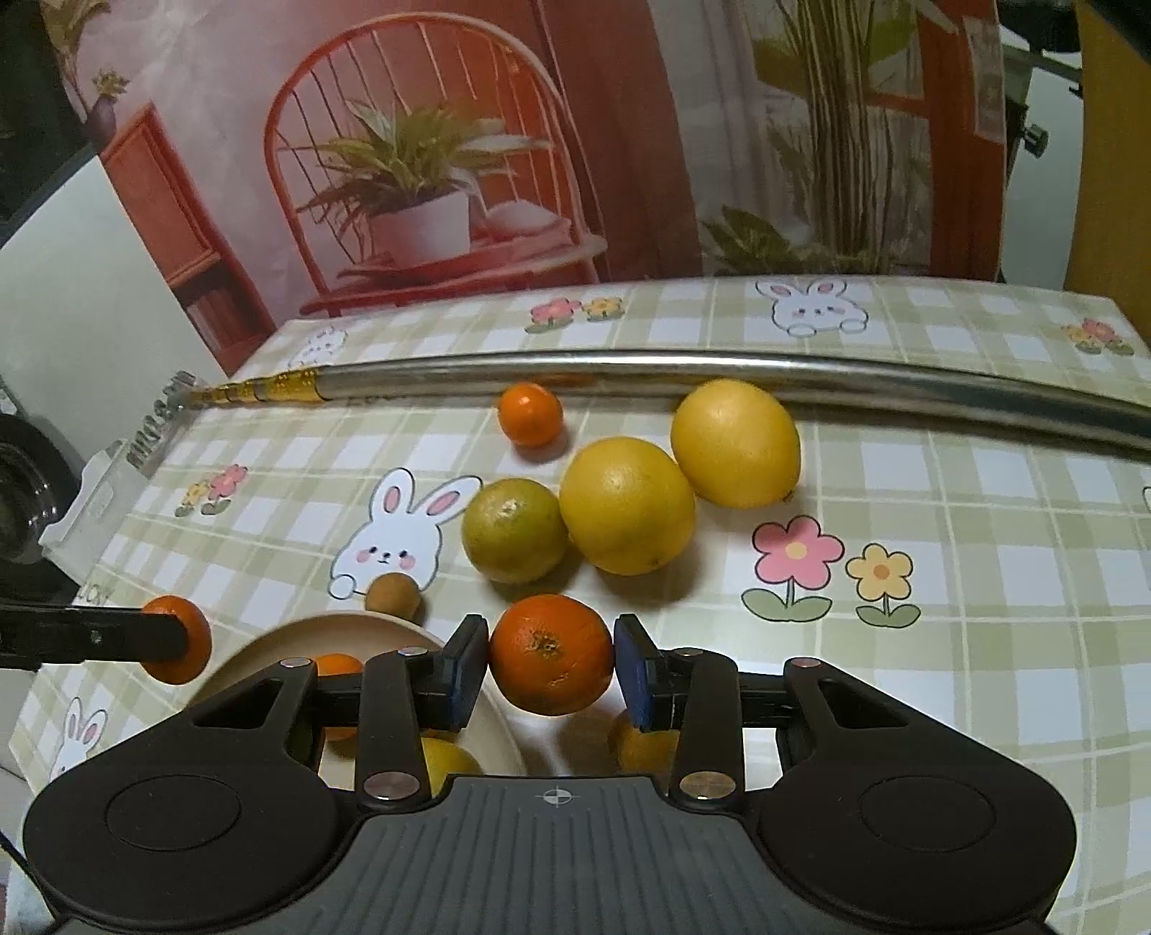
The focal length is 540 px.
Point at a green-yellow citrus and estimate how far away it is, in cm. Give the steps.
Position in the image: (515, 528)
Endpoints: (498, 480), (528, 584)
Size in the image = sqrt((528 - 498)^2 + (584 - 480)^2) = 108 px
Physical size ≈ 5.2 cm
Distance = focal length * physical size / size in the image = 540 * 5.2 / 108 = 26.0 cm
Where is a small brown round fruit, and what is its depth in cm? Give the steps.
Position in the image: (393, 596)
Endpoints: (368, 587), (422, 601)
Size in the image = sqrt((422 - 368)^2 + (601 - 587)^2) = 56 px
Physical size ≈ 2.9 cm
Distance = focal length * physical size / size in the image = 540 * 2.9 / 56 = 28.0 cm
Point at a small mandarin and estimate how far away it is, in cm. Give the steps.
Position in the image: (531, 413)
Endpoints: (519, 383), (542, 450)
Size in the image = sqrt((542 - 519)^2 + (450 - 383)^2) = 71 px
Physical size ≈ 4.4 cm
Distance = focal length * physical size / size in the image = 540 * 4.4 / 71 = 33.5 cm
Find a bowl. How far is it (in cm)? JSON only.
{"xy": [346, 623], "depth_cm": 24.8}
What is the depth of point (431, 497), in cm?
33.1
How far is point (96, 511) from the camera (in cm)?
97.3
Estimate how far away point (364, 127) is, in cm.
54.8
